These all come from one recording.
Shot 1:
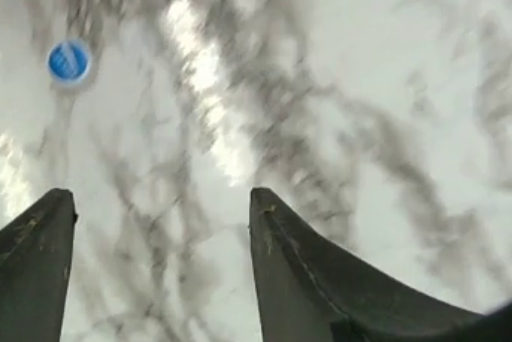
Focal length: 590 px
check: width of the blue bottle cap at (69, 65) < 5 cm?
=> yes
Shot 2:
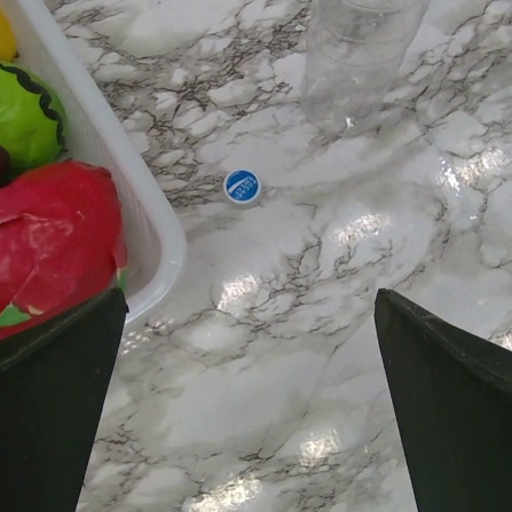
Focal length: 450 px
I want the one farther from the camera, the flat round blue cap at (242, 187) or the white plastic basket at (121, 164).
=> the flat round blue cap
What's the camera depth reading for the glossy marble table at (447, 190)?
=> 35.7 cm
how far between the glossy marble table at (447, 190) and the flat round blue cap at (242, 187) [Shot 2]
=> 16.4 cm
